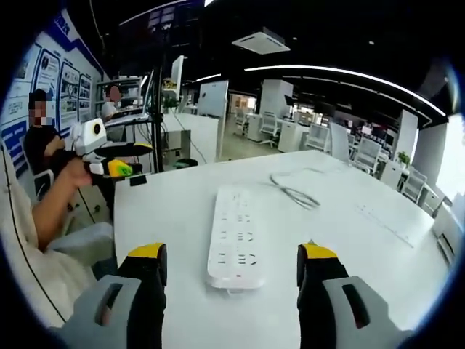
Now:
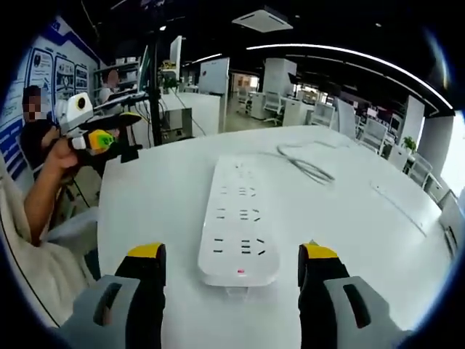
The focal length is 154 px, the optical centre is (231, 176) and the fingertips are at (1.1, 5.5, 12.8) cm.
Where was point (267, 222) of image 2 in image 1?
[259, 242]
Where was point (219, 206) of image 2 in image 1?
[221, 229]
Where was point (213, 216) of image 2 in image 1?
[217, 237]
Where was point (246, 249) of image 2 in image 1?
[242, 260]
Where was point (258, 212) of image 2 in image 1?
[251, 234]
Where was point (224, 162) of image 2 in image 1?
[224, 192]
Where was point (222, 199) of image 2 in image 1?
[223, 224]
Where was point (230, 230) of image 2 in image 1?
[230, 248]
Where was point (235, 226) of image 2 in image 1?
[233, 244]
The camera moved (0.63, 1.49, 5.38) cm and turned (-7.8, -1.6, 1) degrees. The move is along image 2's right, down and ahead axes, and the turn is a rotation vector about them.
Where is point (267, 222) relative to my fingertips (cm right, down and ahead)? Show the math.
Match in image 1: (259, 242)
Lens distortion: small
Without the rotation = (259, 242) rotated by (7.8, 1.6, -1) degrees = (263, 218)
Disparity in x = 263 - 267 = -4 px, too small to triangulate
Depth by eye ≈ 15.7 cm
Right of the camera ≈ 3.8 cm
Down from the camera ≈ 4.9 cm
From the fingertips = (right, down, depth) - fingertips = (3.8, 4.9, 15.7) - (1.1, 5.5, 12.8) = (2.7, -0.6, 2.9) cm
Between the fingers? no
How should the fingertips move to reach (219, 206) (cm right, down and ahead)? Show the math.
Match in image 1: (221, 229)
Lens distortion: small
Without the rotation = (221, 229) rotated by (7.8, 1.6, -1) degrees = (226, 207)
Disparity in x = 226 - 219 = 7 px, too small to triangulate
Depth by eye ≈ 17.3 cm
Right of the camera ≈ -1.5 cm
Down from the camera ≈ 3.3 cm
From the fingertips = (right, down, depth) - fingertips = (-1.5, 3.3, 17.3) - (1.1, 5.5, 12.8) = (-2.6, -2.2, 4.5) cm
Between the fingers? no
